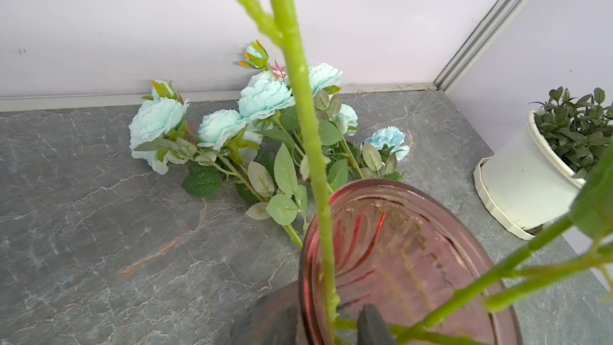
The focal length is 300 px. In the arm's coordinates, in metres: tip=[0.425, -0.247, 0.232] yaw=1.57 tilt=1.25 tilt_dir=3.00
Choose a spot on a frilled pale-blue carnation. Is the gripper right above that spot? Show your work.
Frilled pale-blue carnation: pixel (222, 124)
Going straight down, the gripper lands at: (319, 324)
Offset right in the image ≈ -0.057 m
Offset up in the image ≈ 0.226 m
Image right, in the arm's axes = (cos(yaw), sin(yaw)) = (cos(1.57), sin(1.57)) = (0.001, 1.000)
Image up, in the arm's axes = (-sin(yaw), cos(yaw)) = (-1.000, 0.001)
Move = offset right × image right + offset up × image up = -0.057 × (0.001, 1.000) + 0.226 × (-1.000, 0.001) = (-0.226, -0.057) m
New position = tip + move = (0.425, -0.247) + (-0.226, -0.057) = (0.199, -0.304) m
Length of the move = √((-0.226)² + (-0.057)²) = 0.233 m
Lined up (within 0.02 m)? 0.233 ≥ 0.02, so no
